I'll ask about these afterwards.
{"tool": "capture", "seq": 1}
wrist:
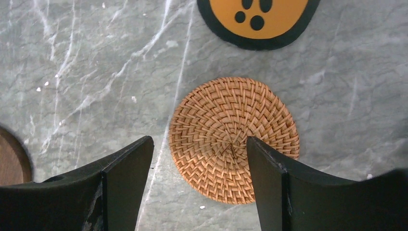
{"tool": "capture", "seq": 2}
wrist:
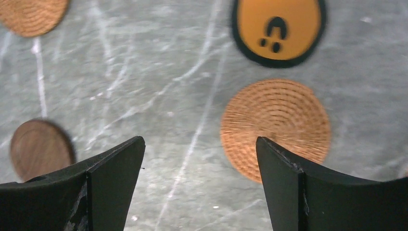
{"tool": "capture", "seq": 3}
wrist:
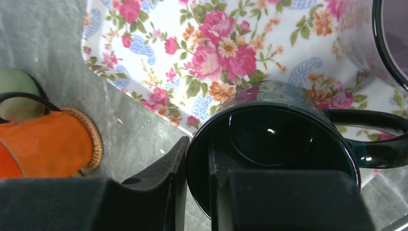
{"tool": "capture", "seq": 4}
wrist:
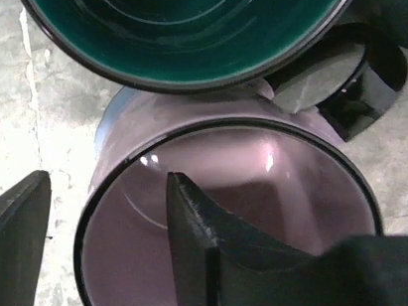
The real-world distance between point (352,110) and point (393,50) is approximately 2cm.
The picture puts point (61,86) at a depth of 19cm.
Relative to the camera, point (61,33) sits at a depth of 10cm.
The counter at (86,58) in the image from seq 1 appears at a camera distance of 17cm.
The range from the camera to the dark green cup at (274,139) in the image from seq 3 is 15cm.
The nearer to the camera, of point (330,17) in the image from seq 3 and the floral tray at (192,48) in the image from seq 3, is point (330,17) in the image from seq 3.
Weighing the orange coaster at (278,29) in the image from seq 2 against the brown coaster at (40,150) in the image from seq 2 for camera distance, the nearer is the orange coaster.
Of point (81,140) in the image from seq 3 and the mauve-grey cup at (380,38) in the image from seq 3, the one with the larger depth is point (81,140) in the image from seq 3.
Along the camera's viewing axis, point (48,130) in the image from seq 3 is 24cm out.
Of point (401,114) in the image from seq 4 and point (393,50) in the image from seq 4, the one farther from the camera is point (401,114) in the image from seq 4.
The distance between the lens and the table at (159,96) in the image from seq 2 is 22cm.
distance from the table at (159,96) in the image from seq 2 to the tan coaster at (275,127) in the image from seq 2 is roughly 12cm
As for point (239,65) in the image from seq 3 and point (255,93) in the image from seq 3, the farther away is point (239,65) in the image from seq 3.
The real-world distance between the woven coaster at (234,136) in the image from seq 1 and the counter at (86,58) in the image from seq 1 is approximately 14cm.
